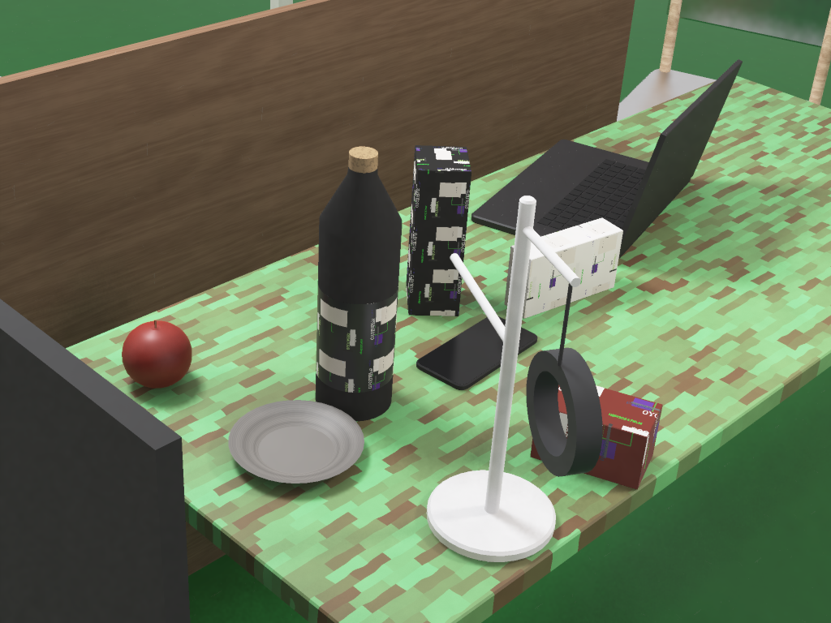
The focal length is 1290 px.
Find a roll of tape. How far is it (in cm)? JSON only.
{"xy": [578, 411], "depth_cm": 108.5}
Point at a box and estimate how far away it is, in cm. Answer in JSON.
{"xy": [581, 255], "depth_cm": 166.5}
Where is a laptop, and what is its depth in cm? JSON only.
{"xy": [610, 177], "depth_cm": 200.2}
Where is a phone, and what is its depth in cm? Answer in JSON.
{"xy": [470, 355], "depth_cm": 156.4}
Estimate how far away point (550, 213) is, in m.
1.89
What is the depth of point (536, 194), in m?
1.94
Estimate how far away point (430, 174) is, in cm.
154.4
